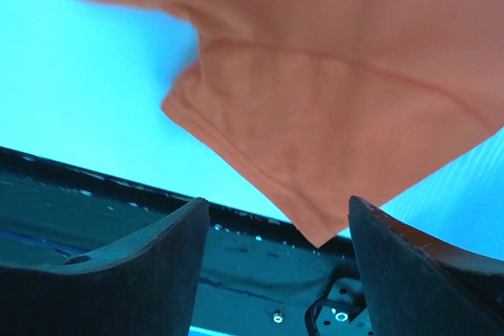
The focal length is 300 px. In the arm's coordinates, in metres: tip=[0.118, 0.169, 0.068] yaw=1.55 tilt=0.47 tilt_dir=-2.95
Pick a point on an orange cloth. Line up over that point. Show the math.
Orange cloth: pixel (339, 94)
Going straight down, the gripper lands at: (288, 158)
Error right in the picture ≈ 0.030 m
Error up in the picture ≈ 0.044 m
Picture right, in the arm's axes = (cos(yaw), sin(yaw)) = (cos(1.55), sin(1.55)) = (0.021, 1.000)
Picture up, in the arm's axes = (-sin(yaw), cos(yaw)) = (-1.000, 0.021)
Move = error right * picture right + error up * picture up = 0.030 * (0.021, 1.000) + 0.044 * (-1.000, 0.021) = (-0.043, 0.031) m
New position = tip + move = (0.118, 0.169) + (-0.043, 0.031) = (0.075, 0.200) m
Distance to move = sqrt((-0.043)^2 + 0.031^2) = 0.053 m
Lined up before the move (within 0.02 m)? 0.053 >= 0.02, so no
